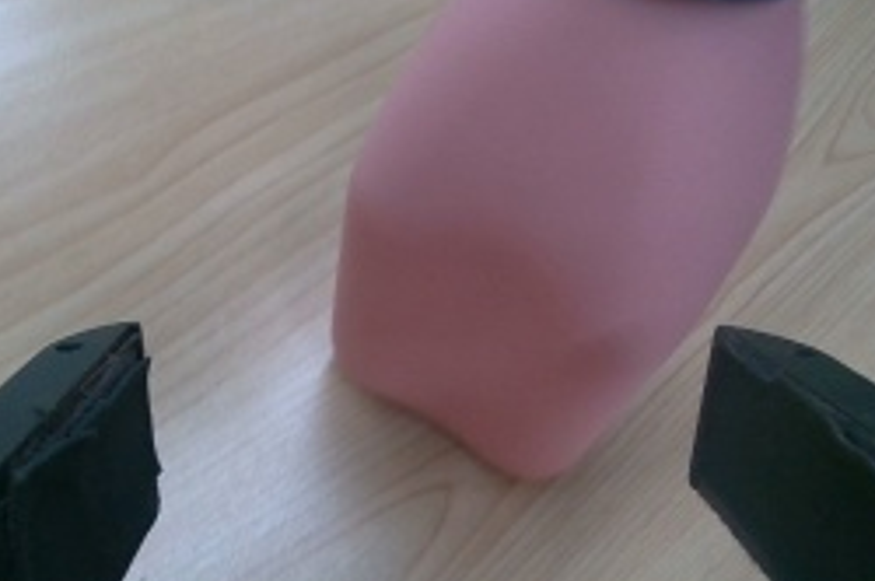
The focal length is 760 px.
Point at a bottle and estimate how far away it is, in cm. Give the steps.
Position in the image: (565, 225)
Edges: (413, 68), (734, 260)
Apparent span = √((734 − 413)² + (260 − 68)²) = 374 px
Actual span ≈ 6.1 cm
Distance from the camera = focal length × actual span ÷ apparent span = 760 × 6.1 ÷ 374 = 12.4 cm
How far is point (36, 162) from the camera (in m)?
0.211
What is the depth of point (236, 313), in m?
0.195
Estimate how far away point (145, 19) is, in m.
0.245
